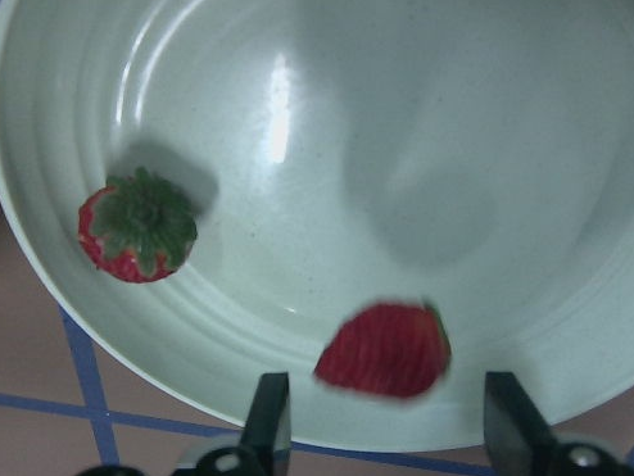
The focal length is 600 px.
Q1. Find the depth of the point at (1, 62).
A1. 14.1 cm from the camera.

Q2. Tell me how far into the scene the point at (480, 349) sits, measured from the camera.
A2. The camera is 20.2 cm from the point at (480, 349).

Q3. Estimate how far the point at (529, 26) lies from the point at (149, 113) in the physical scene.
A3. I get 9.8 cm.

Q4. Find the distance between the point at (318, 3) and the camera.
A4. Around 14.0 cm.

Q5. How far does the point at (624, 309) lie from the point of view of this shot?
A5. Around 17.5 cm.

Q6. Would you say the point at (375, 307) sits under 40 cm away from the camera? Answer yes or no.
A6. Yes

